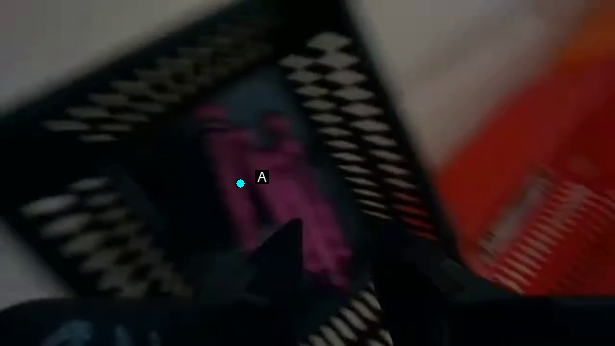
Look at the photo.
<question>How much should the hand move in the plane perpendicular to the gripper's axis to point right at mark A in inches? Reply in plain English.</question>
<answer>The offset is 1.7 inches to the left and 0.1 inches up.</answer>
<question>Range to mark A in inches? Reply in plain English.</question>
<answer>Maybe 5.7 inches.</answer>
